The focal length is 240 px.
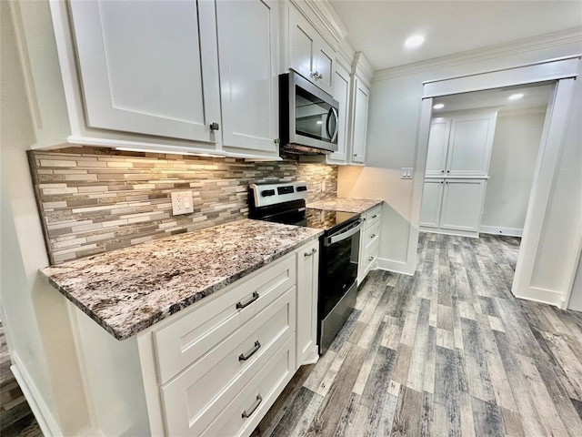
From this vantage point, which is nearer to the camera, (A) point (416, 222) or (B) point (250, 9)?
(B) point (250, 9)

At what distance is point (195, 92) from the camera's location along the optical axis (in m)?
0.93

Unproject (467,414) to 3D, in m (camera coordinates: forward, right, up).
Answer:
(1.25, 0.94, -1.04)

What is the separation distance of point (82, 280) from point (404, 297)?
2.53 m

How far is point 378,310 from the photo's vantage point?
2180 mm

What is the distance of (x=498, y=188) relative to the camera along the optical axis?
458 cm

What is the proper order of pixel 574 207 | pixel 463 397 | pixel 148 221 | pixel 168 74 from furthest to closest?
pixel 574 207
pixel 463 397
pixel 148 221
pixel 168 74

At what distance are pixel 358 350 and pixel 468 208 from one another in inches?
163

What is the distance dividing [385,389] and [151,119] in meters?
1.79

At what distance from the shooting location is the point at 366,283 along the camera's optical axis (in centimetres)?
271

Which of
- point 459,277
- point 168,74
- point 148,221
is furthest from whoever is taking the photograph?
point 459,277

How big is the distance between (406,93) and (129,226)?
2.94 meters

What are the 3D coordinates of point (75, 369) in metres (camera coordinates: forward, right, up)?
(0.98, -0.89, -0.62)

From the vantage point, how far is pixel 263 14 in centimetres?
124

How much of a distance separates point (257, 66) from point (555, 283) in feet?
10.6

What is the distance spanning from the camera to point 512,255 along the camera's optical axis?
3.55m

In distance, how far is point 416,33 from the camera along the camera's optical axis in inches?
78.5

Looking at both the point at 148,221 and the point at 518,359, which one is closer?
the point at 148,221

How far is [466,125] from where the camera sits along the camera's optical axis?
14.3 feet

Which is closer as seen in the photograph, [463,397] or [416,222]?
[463,397]

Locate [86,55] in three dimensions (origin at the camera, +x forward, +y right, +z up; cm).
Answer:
(64, -55, 44)

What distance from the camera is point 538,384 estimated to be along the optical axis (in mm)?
1424

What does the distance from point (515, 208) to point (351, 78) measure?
4379 mm
